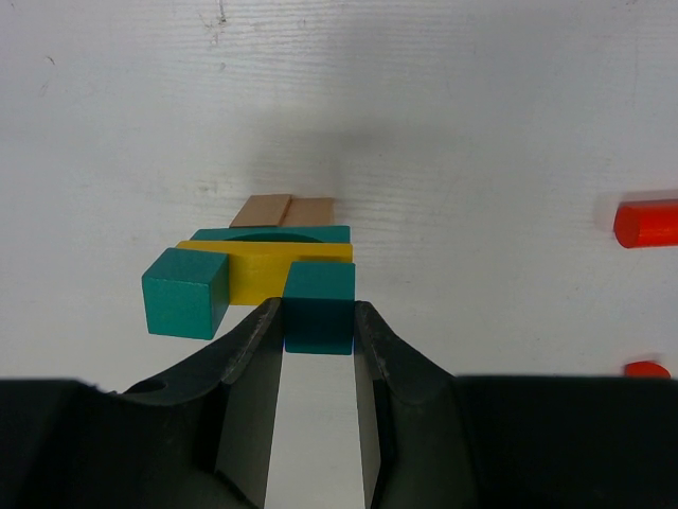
If I'm looking through this camera, how far away is the teal cube at (x=319, y=284) in m? The distance between the lens and the teal cube at (x=319, y=284) is 0.145 meters.
how far away is pixel (x=27, y=353) from the camera in this shot
Give it in m. Pixel (x=27, y=353) lies at roughly 0.308 meters from the camera.
I need to know which of pixel (x=329, y=275) and pixel (x=616, y=233) is farther from the camera. Between pixel (x=329, y=275) and pixel (x=616, y=233), the one lying at greater depth is pixel (x=616, y=233).
